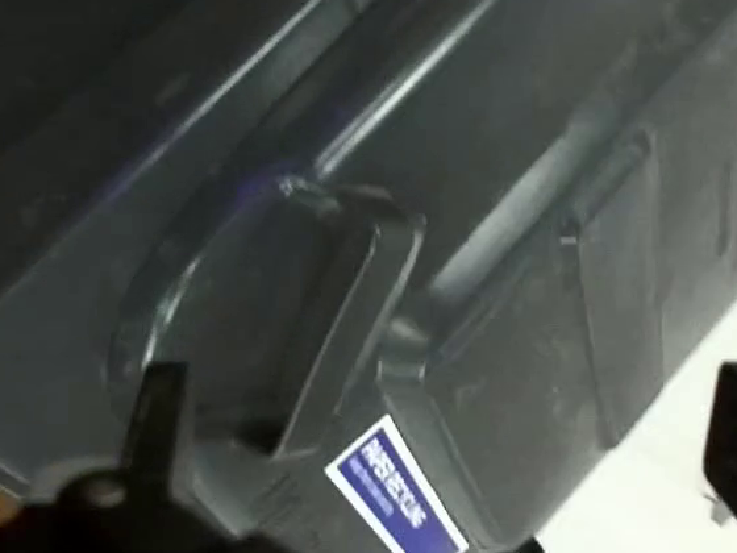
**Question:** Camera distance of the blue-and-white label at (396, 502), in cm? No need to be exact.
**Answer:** 44 cm

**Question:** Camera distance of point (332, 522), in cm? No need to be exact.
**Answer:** 41 cm

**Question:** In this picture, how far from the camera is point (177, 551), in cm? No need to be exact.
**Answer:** 10 cm

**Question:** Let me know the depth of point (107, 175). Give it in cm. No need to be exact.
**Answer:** 29 cm

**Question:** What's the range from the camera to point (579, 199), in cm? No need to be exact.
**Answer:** 38 cm

